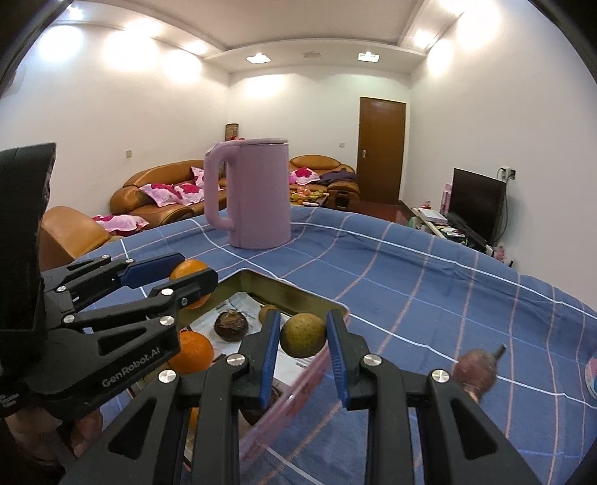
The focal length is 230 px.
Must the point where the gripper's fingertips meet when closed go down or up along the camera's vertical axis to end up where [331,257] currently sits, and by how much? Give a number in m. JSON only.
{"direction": "up", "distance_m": 0.036}

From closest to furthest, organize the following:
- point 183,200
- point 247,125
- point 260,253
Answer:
1. point 260,253
2. point 183,200
3. point 247,125

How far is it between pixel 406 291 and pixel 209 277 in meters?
0.284

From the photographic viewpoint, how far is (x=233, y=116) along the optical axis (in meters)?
3.905

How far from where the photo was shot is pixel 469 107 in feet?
4.540

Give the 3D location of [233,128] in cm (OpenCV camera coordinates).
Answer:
(-137.0, -258.7, 397.0)

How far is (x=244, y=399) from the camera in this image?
63mm

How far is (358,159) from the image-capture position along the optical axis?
394.6 centimetres

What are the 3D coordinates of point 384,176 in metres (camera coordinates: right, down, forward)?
(1.587, -1.535, 3.997)

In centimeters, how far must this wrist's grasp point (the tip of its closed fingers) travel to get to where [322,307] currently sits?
11.3

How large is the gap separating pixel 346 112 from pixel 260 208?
4.186m

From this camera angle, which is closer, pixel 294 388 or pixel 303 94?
pixel 294 388

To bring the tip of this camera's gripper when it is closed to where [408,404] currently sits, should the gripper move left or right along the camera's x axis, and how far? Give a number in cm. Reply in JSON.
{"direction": "right", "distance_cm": 3.7}

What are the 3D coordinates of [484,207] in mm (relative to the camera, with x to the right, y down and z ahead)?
(1289, -343, 1197)

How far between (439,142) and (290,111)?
278.8cm

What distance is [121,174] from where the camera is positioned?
6.391ft

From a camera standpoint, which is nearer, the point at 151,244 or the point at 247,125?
the point at 151,244

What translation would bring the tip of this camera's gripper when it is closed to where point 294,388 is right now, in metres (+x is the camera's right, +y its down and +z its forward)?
(-0.006, 0.055, 0.011)

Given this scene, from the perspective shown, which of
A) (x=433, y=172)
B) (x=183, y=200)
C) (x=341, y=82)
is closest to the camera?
(x=183, y=200)

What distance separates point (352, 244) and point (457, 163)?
2.289 metres

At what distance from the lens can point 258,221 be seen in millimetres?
430

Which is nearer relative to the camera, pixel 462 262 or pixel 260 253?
pixel 462 262

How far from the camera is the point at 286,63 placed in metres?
3.198

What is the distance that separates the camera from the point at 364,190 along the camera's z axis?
4177mm

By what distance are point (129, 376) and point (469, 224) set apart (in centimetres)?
195.9

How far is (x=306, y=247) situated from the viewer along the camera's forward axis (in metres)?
0.451

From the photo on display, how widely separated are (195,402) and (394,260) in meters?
0.367
